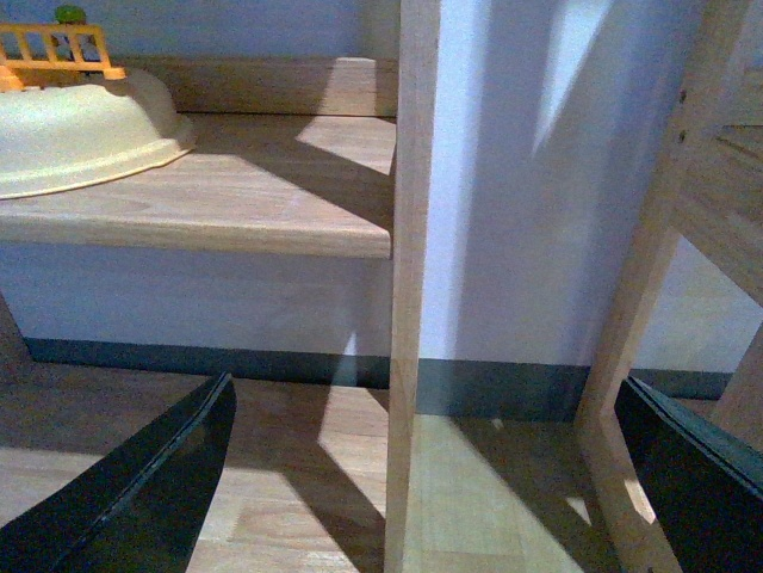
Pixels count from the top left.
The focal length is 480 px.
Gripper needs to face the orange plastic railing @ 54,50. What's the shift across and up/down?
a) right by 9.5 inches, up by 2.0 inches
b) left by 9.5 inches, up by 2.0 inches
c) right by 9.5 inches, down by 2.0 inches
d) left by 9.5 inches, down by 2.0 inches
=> b
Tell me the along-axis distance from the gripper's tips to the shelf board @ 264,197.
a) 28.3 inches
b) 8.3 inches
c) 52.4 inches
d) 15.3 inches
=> b
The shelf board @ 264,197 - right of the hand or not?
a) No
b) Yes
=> a
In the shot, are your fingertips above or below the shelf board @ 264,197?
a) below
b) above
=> a
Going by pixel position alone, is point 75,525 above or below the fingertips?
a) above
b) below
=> b
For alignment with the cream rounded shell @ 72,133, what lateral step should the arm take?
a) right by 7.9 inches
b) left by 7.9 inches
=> b
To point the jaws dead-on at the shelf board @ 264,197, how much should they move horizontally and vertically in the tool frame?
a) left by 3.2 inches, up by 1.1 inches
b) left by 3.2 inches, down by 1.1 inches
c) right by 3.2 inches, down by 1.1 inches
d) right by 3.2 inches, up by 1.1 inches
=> b
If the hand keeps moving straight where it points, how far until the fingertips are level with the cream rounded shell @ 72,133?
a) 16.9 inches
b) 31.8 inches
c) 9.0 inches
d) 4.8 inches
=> c
